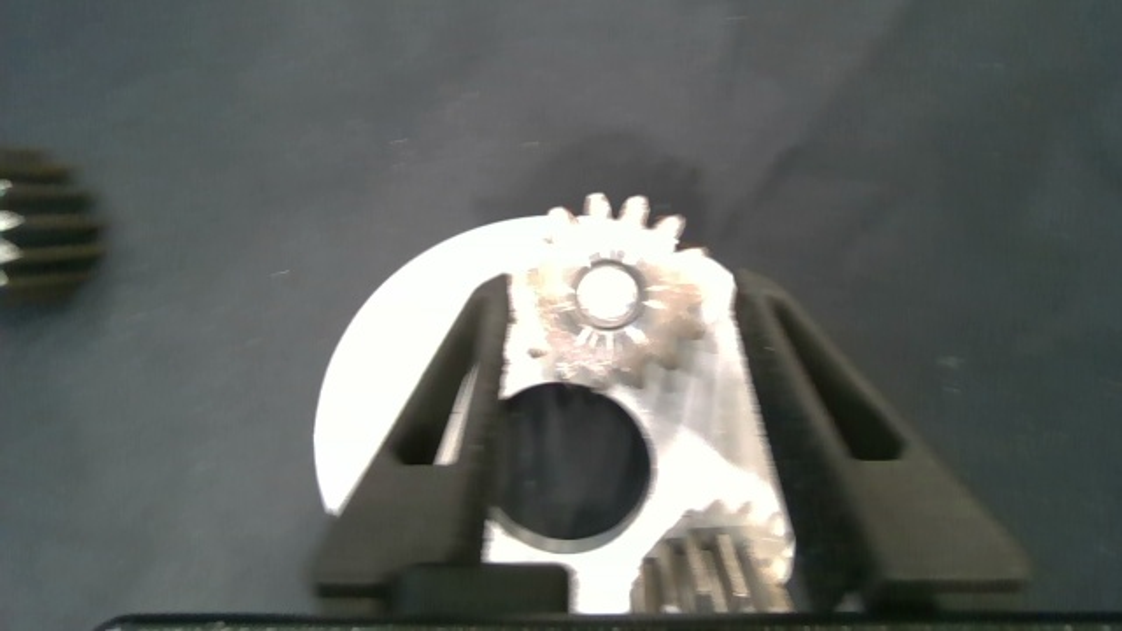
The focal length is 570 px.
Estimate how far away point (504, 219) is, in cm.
15.2
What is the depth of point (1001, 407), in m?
0.150
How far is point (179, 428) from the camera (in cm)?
17.1
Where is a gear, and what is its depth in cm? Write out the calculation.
Pixel: (614, 281)
Opposite edges: (531, 289), (701, 293)
Span in the image = √((701 - 531)² + (293 - 289)²) = 170 px
True span ≈ 3.5 cm
Depth = focal length × true span / span in the image = 570 × 3.5 / 170 = 11.7 cm
